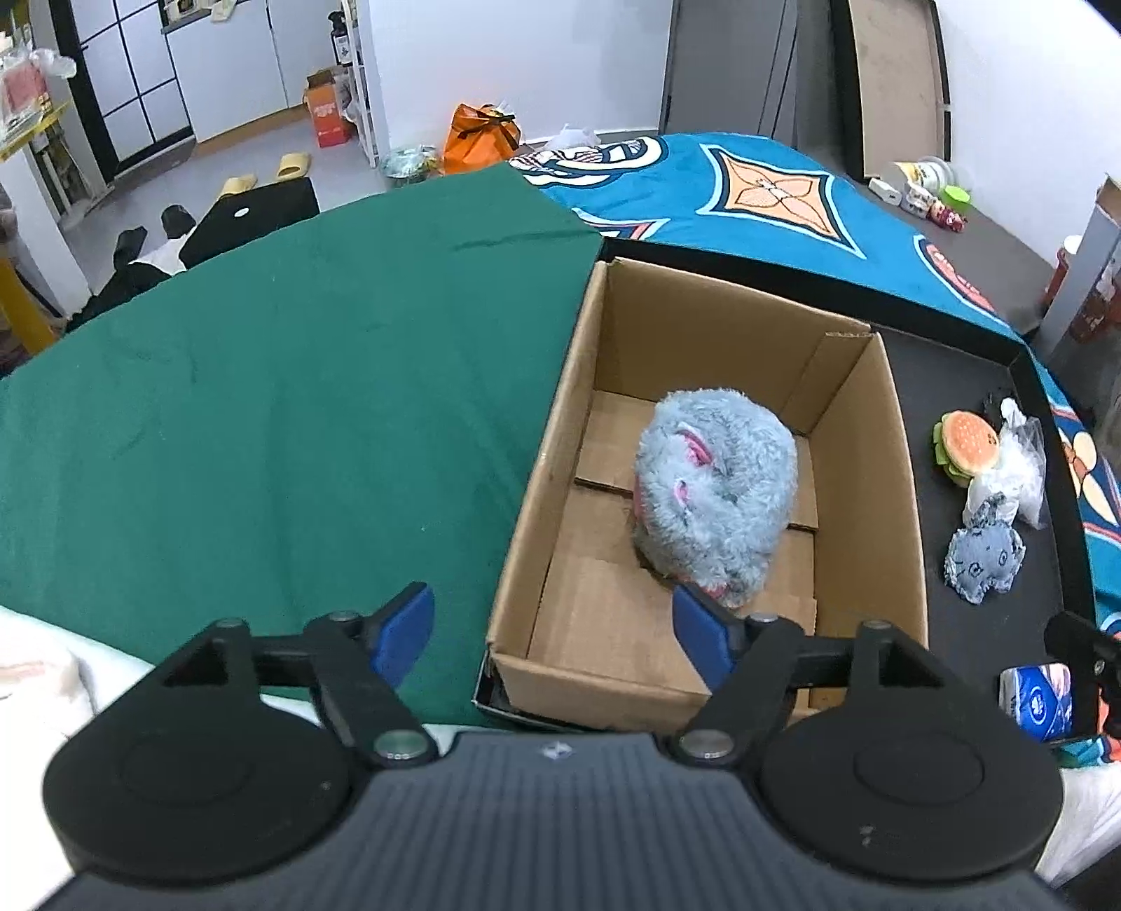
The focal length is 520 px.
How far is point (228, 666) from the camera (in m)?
0.072
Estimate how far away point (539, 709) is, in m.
0.163
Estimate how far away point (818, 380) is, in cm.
25.3
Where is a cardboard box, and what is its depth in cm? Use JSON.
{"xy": [321, 96], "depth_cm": 138.1}
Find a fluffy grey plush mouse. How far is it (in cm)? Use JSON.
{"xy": [718, 460], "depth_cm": 21.0}
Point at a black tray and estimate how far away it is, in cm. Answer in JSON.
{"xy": [947, 361], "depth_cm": 33.6}
